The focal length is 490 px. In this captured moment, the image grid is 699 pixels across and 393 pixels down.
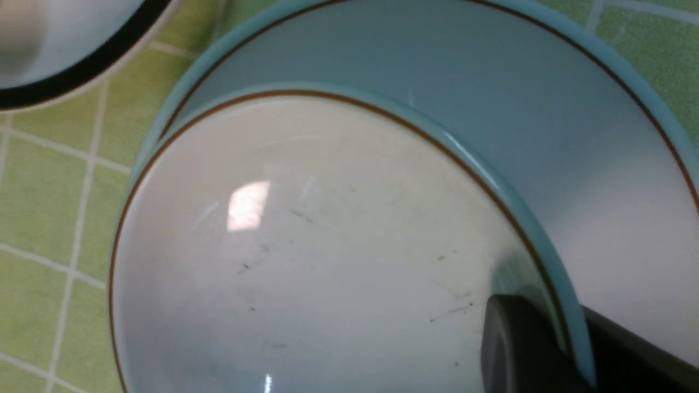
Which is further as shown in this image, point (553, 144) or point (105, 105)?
point (105, 105)

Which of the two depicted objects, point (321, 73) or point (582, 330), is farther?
point (321, 73)

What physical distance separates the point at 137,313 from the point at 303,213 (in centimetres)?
5.6

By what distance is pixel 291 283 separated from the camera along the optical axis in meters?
0.13

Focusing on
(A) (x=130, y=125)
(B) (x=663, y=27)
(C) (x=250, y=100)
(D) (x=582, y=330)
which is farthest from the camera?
(A) (x=130, y=125)

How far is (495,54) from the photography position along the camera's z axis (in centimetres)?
14.2

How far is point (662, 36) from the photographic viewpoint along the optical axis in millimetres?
137

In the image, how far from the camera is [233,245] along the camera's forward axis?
0.441 feet

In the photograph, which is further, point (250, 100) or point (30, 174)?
point (30, 174)

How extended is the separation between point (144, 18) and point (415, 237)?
97 millimetres

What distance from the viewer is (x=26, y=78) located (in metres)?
0.16

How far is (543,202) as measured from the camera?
0.14 meters

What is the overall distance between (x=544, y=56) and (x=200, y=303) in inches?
4.69

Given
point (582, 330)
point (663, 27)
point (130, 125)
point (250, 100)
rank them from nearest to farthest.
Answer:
1. point (582, 330)
2. point (250, 100)
3. point (663, 27)
4. point (130, 125)

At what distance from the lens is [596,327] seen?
0.08 meters

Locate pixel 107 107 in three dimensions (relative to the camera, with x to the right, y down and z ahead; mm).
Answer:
(-89, -35, 181)

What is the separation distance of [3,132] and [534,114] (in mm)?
195

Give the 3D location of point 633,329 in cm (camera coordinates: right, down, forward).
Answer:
(8.0, 3.6, 14.1)

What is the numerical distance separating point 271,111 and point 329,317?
5.7 centimetres

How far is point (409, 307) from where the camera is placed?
125 millimetres

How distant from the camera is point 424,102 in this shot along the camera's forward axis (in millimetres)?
145

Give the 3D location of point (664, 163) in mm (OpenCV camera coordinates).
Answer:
(87, -11, 138)

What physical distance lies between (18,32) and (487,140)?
167mm
